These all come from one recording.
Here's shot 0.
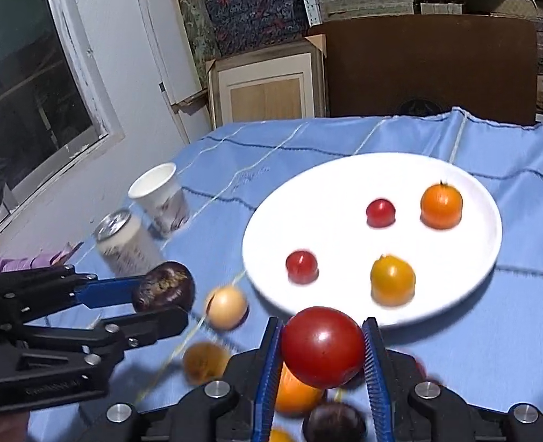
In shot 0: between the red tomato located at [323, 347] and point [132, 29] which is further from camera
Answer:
point [132, 29]
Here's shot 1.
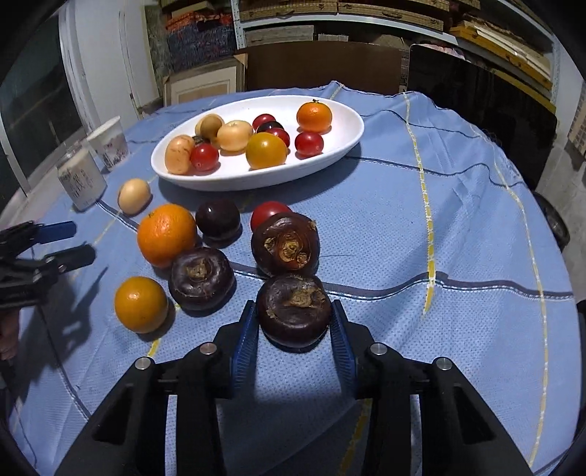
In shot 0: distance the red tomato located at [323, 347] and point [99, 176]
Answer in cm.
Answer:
149.1 cm
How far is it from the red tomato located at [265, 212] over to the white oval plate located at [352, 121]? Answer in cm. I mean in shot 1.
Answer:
18.3 cm
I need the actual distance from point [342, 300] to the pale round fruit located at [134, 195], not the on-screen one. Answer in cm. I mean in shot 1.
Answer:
21.8 cm
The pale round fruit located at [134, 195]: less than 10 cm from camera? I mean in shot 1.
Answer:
no
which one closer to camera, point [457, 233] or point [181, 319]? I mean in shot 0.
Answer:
point [181, 319]
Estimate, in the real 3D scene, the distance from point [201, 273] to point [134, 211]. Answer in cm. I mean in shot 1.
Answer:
14.2 cm
